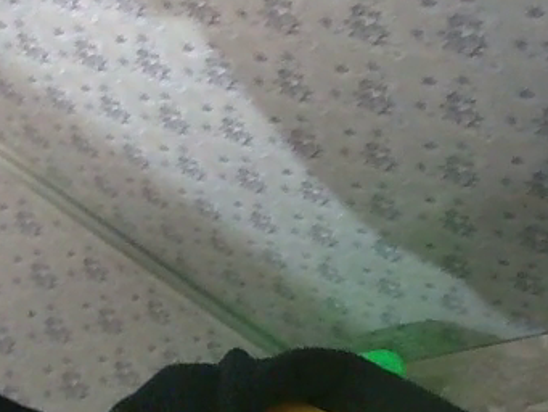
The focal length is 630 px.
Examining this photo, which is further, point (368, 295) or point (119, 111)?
point (368, 295)

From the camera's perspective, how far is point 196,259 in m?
1.038

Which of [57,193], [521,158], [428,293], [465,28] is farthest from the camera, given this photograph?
[57,193]

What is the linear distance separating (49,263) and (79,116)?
0.261m

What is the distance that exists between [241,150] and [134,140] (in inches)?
6.38

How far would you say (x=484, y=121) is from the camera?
64.0cm

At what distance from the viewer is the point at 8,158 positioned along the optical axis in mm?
969

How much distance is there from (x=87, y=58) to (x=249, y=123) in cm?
21.7

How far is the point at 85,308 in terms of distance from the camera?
3.210ft

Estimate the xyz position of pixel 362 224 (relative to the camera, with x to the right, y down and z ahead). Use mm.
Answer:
(112, 23, 825)

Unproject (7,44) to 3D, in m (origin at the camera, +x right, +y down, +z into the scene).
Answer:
(-0.347, -0.210, 0.779)

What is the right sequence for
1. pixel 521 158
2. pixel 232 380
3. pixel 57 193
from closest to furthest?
pixel 232 380 → pixel 521 158 → pixel 57 193

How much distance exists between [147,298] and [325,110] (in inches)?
20.15

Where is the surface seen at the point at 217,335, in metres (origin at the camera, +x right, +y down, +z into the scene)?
(-0.100, 0.224, 1.097)

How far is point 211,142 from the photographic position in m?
0.798

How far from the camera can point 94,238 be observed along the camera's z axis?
102.4 cm

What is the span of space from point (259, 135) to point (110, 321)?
43.2 centimetres

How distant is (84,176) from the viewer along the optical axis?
956mm

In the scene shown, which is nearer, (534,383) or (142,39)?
(142,39)

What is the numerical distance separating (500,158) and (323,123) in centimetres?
18.8

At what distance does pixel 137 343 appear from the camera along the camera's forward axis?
3.304 feet

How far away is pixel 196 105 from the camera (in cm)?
75.4

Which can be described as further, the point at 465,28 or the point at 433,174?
the point at 433,174
